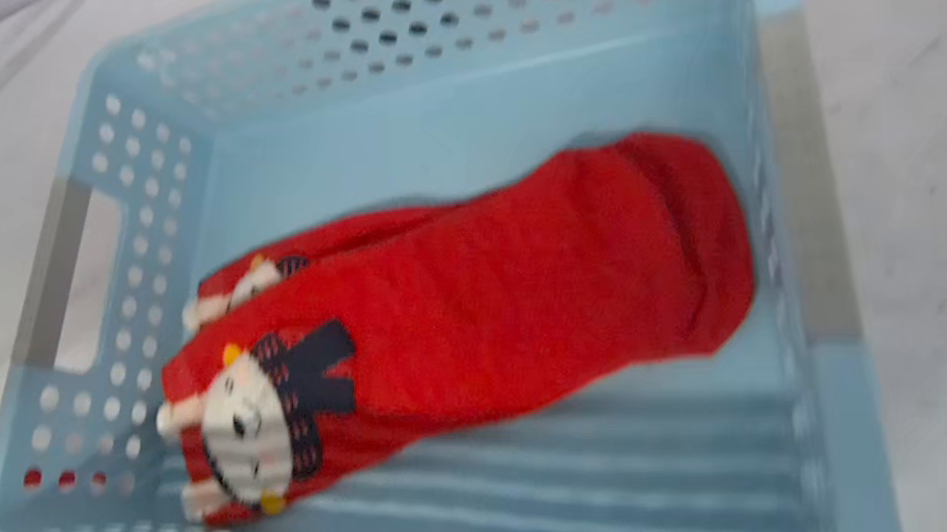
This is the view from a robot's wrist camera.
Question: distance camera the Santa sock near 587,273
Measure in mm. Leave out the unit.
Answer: 255

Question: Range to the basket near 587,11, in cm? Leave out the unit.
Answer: 27.9

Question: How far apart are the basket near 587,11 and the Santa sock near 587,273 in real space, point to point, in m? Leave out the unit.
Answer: 0.101

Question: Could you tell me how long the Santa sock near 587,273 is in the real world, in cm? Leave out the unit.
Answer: 25.7

